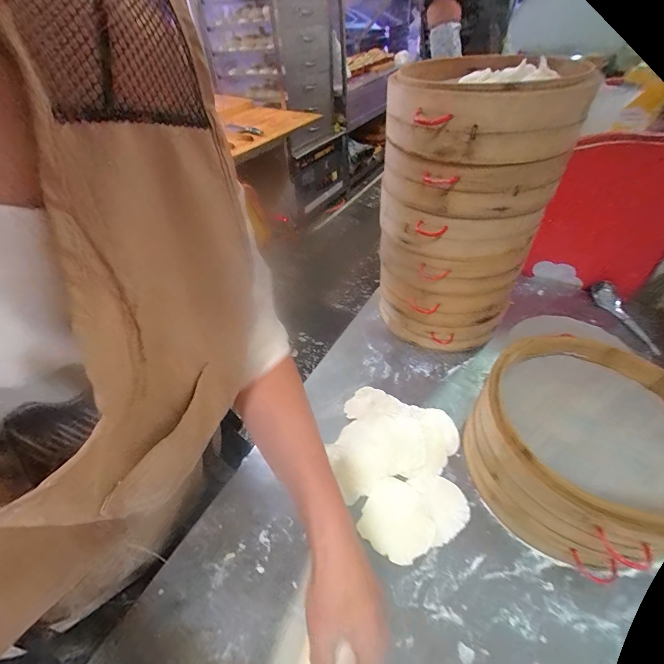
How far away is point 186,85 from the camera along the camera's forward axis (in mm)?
171

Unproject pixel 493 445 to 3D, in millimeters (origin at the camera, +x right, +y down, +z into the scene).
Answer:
(169, 118, 353)

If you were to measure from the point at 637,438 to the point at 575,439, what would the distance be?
5.6 centimetres

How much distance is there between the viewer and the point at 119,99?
0.501 feet

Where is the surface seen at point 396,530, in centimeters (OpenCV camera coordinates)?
(7.3, 22.6, 38.6)

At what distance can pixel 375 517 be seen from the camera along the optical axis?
1.301 feet

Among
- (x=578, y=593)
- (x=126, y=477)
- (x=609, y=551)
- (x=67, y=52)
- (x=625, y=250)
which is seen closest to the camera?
(x=67, y=52)

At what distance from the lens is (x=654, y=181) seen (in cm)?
55.9

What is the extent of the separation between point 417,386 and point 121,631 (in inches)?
17.37

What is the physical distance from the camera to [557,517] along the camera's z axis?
30.8cm

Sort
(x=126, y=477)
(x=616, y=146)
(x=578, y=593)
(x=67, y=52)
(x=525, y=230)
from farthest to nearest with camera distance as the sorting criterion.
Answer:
(x=616, y=146)
(x=525, y=230)
(x=578, y=593)
(x=126, y=477)
(x=67, y=52)

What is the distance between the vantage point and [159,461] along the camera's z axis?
20.9 centimetres

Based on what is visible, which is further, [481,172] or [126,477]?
[481,172]

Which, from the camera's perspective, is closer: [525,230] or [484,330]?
[525,230]

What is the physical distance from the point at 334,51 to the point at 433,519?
112.28 inches

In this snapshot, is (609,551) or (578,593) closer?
(609,551)

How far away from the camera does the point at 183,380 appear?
0.215 m

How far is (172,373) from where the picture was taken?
0.208m

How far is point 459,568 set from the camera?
1.177ft

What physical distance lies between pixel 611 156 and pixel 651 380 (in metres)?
0.387

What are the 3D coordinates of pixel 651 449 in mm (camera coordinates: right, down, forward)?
(310, 115, 329)

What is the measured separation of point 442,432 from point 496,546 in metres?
0.136

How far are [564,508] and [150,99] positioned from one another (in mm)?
414
